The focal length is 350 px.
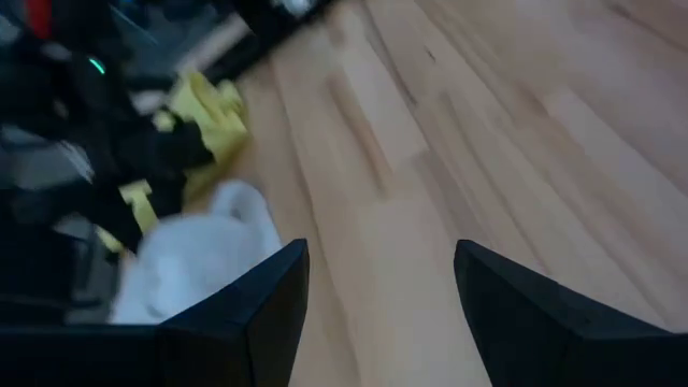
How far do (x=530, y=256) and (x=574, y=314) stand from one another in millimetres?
207

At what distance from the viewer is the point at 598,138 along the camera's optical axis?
0.841 ft

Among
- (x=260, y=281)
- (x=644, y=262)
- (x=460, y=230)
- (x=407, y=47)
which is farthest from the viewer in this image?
(x=407, y=47)

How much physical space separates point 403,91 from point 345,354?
0.26 metres

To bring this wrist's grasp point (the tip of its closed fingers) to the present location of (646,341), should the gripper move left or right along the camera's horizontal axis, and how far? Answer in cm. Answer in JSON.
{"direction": "right", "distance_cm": 3.0}

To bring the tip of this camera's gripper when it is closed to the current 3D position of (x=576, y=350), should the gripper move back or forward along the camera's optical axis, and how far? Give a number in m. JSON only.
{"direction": "back", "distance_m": 0.051}

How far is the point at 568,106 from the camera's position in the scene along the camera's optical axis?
0.28 m

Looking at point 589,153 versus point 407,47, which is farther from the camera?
point 407,47

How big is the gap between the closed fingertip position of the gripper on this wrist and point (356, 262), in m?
0.21

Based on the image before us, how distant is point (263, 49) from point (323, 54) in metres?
0.12

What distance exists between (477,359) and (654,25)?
287 millimetres

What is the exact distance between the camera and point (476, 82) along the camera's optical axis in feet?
1.08

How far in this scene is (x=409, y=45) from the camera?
1.301 ft

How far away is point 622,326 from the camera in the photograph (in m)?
0.06

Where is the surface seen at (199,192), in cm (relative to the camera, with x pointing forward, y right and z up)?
(49.4, -20.7, 0.4)

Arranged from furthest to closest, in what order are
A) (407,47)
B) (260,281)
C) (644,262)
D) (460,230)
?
(407,47) → (460,230) → (644,262) → (260,281)

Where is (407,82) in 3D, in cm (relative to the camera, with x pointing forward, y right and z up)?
(37.6, 6.6, 12.2)

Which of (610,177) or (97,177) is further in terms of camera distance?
(97,177)

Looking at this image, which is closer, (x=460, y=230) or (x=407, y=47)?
(x=460, y=230)

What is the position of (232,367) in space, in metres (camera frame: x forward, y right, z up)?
(0.056, -0.018, -0.028)

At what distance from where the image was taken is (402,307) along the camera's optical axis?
0.28m

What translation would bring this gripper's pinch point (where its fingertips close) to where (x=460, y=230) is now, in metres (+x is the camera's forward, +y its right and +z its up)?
(0.173, 0.082, -0.010)

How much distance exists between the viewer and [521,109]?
296mm

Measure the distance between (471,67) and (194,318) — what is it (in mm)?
349

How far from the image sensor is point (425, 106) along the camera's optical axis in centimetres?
35.0

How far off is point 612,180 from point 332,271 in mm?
231

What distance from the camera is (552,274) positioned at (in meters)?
0.24
